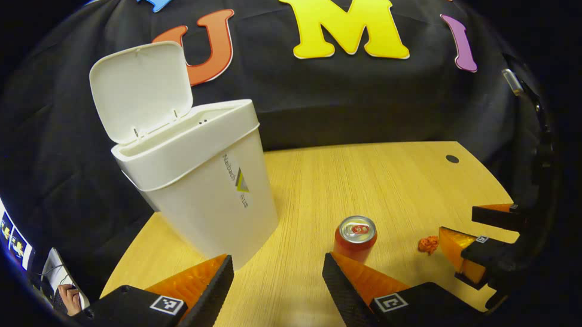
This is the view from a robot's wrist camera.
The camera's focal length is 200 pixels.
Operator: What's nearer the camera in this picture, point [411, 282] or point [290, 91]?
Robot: It's point [411, 282].
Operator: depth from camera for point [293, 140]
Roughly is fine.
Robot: The camera is 64 cm from point [293, 140].
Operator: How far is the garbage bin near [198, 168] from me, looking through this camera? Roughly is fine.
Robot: The camera is 20 cm from the garbage bin near [198, 168].
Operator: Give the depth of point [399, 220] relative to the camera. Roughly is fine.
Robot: It's roughly 36 cm from the lens.
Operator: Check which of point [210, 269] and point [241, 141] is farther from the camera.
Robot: I think point [241, 141].
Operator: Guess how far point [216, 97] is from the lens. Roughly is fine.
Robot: Depth: 53 cm.
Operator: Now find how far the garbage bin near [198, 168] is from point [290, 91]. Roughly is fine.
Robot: Best guess: 42 cm.
